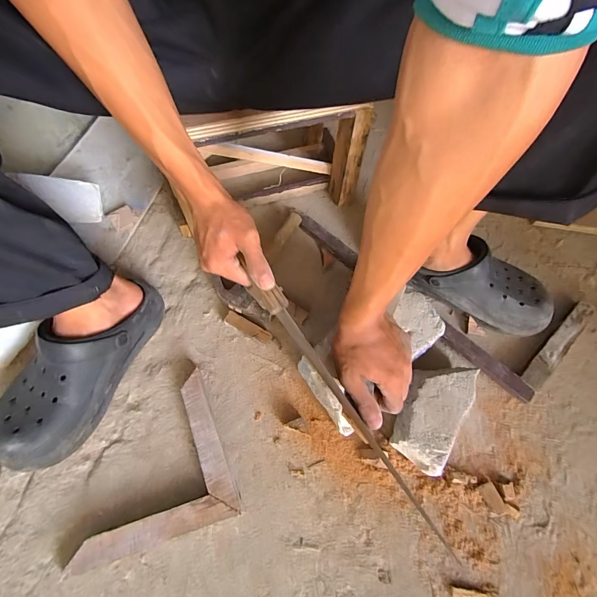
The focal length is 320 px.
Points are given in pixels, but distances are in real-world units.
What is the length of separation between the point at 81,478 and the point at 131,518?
88 mm

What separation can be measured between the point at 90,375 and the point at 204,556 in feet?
0.850

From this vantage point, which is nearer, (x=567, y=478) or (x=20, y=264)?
(x=20, y=264)

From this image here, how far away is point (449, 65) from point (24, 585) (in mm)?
609

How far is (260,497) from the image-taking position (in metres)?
0.405

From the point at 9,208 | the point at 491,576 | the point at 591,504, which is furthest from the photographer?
the point at 591,504

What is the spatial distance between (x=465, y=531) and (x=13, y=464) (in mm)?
541

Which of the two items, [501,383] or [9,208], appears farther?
[501,383]

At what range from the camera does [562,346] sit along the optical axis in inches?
19.54

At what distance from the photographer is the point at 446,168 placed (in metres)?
0.188

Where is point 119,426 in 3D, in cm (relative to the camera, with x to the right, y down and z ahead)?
(-24.6, 17.7, 44.8)

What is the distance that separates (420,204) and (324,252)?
0.386 meters

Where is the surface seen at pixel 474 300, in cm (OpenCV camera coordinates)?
(27.2, 0.4, 49.2)

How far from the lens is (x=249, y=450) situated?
0.433 meters

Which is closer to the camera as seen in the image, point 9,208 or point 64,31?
point 64,31

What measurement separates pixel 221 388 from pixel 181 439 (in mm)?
84

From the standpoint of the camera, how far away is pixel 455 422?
0.393m

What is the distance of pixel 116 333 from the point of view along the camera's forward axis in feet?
1.427

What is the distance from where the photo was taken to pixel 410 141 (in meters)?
0.193

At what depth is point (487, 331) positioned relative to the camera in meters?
0.518

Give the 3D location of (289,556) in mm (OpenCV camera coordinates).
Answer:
(-11, 307, 376)

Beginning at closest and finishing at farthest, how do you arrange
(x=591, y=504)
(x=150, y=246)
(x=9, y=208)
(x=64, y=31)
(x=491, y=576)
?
(x=64, y=31) → (x=9, y=208) → (x=491, y=576) → (x=591, y=504) → (x=150, y=246)

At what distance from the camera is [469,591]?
0.357 meters
